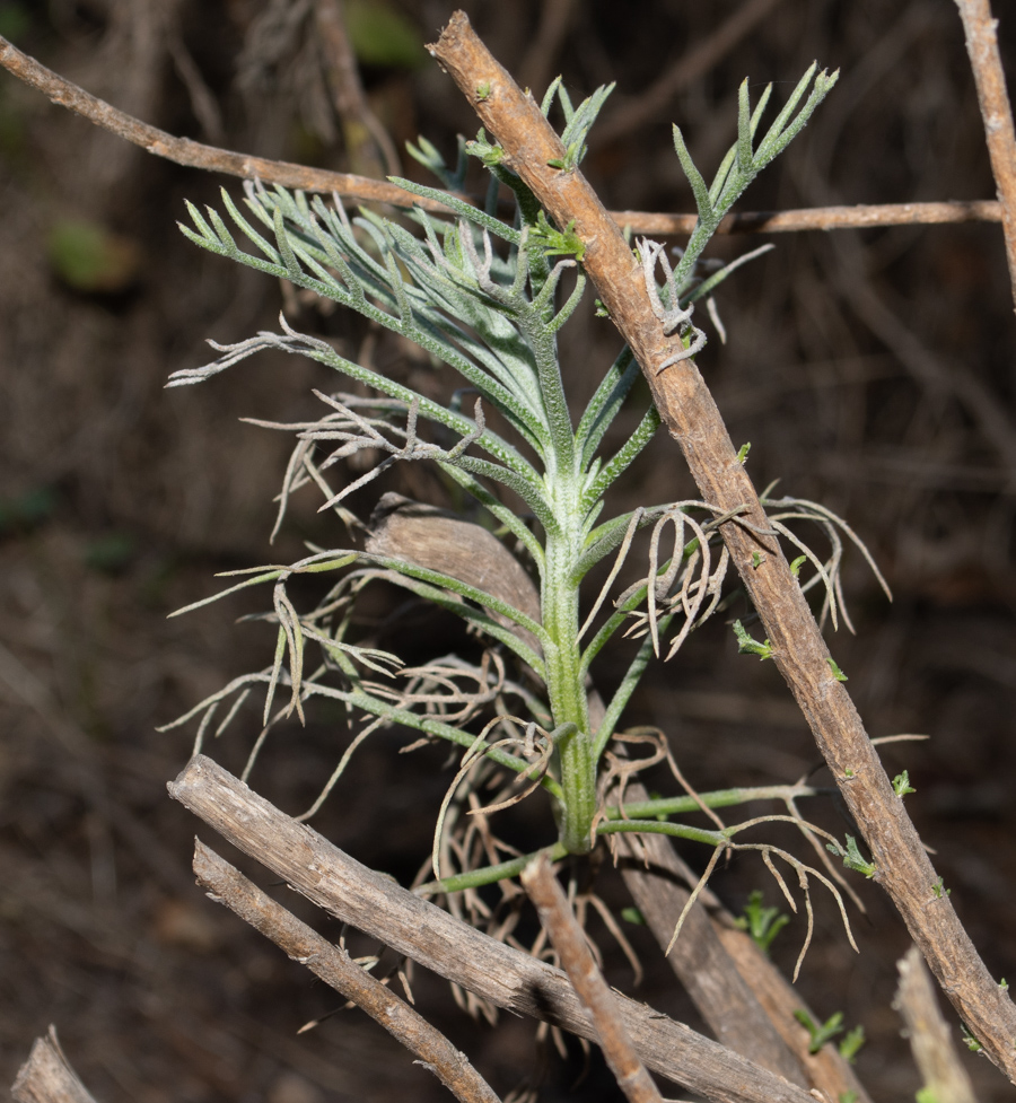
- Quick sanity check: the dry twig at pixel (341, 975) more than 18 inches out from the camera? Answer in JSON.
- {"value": false}
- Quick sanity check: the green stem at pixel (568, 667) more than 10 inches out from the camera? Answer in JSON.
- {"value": false}
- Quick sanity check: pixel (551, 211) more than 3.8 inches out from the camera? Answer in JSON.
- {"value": true}
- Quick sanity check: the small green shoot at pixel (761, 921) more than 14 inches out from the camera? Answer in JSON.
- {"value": false}
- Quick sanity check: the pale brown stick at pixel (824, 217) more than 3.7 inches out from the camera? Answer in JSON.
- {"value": true}
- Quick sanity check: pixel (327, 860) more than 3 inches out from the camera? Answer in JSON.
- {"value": true}
